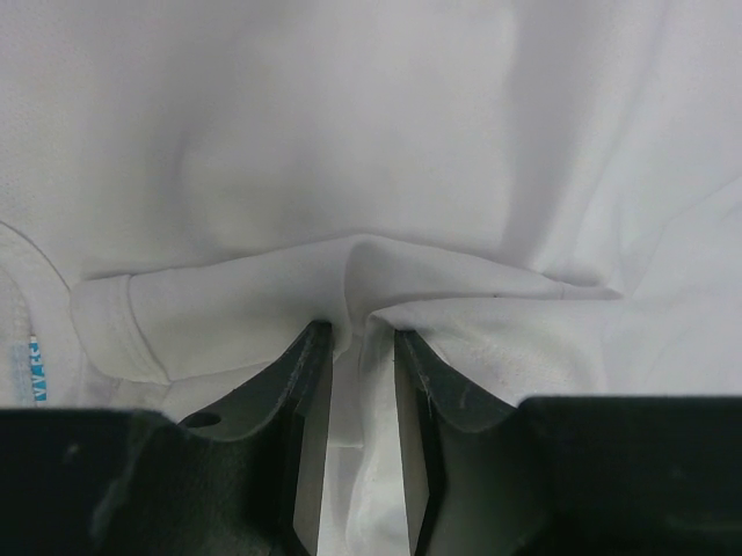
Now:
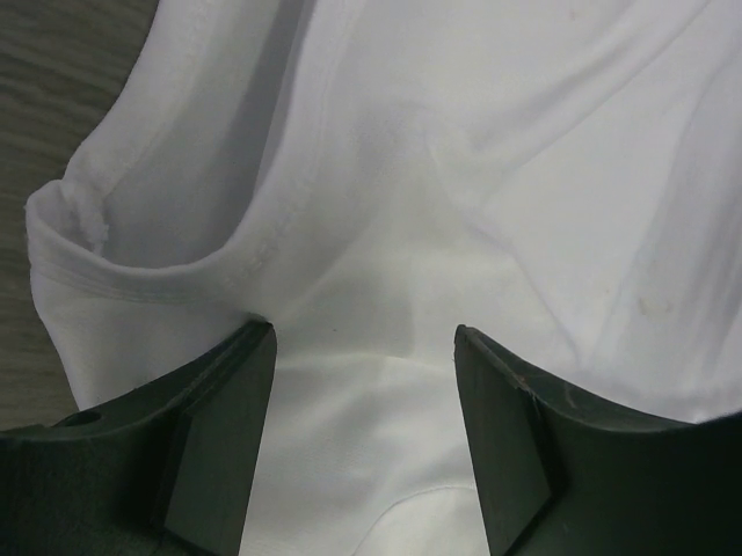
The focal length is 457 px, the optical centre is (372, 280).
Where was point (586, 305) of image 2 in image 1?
out of view
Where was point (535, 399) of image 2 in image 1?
on the gripper
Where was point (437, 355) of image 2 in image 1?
out of view
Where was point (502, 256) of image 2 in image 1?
out of view
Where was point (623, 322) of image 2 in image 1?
out of view
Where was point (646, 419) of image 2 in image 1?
on the gripper
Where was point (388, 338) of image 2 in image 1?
out of view
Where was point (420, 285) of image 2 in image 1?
out of view
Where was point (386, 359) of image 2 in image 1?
out of view
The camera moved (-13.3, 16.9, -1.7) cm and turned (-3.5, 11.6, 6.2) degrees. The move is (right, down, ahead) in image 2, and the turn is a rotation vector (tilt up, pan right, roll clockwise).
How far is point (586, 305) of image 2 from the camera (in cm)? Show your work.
In image 1: out of view, so can't triangulate
Depth ≈ 24.6 cm
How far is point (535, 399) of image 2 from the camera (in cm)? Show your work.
In image 1: it moves with the camera, so can't triangulate
Depth ≈ 8.5 cm
